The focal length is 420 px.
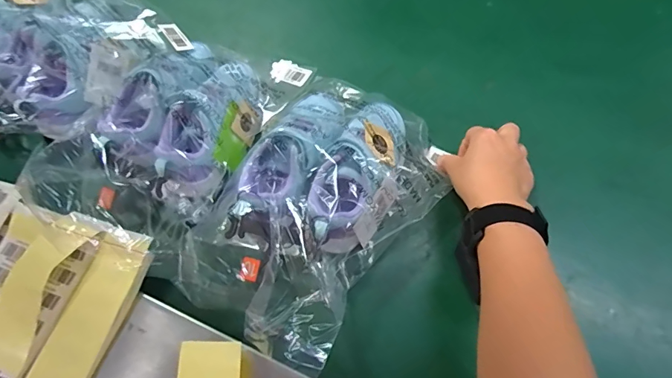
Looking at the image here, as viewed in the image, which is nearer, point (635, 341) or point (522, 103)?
point (635, 341)

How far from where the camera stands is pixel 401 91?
0.583 meters

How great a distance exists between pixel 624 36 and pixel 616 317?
1.285 ft

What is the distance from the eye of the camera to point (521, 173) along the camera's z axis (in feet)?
1.380

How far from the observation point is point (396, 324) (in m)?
0.425

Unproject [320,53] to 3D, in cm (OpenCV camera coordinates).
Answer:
(-2.2, -19.3, 60.7)

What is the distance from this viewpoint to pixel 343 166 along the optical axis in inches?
17.46

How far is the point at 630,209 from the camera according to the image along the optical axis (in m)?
0.482

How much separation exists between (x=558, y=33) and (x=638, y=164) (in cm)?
21.2

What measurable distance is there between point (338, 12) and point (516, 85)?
0.921 feet

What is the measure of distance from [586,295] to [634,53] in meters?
0.346

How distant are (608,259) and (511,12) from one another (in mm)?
370

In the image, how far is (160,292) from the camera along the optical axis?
0.434 meters

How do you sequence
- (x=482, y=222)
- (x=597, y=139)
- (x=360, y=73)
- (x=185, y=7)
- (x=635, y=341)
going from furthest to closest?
1. (x=185, y=7)
2. (x=360, y=73)
3. (x=597, y=139)
4. (x=635, y=341)
5. (x=482, y=222)

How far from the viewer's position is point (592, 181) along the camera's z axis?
49.8cm

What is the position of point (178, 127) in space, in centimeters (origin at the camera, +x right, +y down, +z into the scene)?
(-17.6, -6.9, 47.6)

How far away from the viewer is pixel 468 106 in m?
0.557

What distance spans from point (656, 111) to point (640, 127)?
0.033 metres

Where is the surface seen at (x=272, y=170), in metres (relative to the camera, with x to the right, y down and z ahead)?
(-0.067, -0.019, 0.446)

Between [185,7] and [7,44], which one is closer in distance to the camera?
[7,44]

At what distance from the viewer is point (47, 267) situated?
15.91 inches

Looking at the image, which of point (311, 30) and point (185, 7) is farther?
point (185, 7)

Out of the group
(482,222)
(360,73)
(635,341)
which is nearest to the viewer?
(482,222)
